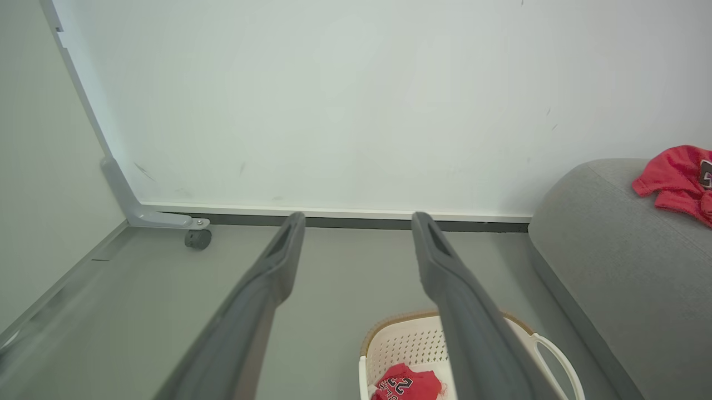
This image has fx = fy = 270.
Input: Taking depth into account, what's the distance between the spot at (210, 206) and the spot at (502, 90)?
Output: 80 cm
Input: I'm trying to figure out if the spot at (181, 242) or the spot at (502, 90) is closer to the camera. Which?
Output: The spot at (502, 90)
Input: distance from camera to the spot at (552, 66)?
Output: 59 cm
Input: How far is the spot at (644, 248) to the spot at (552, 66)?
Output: 42 cm
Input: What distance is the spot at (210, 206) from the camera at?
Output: 74 cm
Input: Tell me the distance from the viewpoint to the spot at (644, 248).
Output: 42 cm
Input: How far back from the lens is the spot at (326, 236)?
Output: 79 cm
